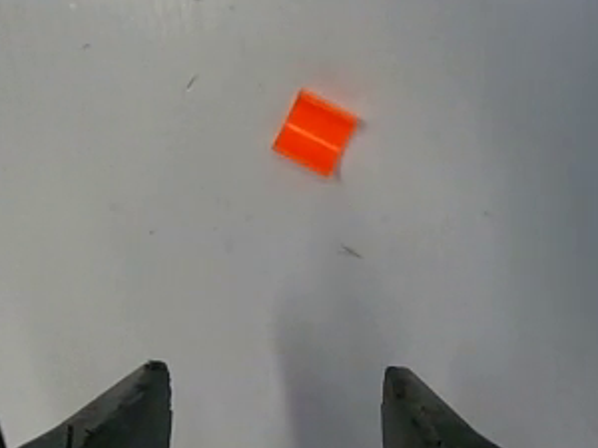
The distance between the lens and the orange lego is 19 centimetres.
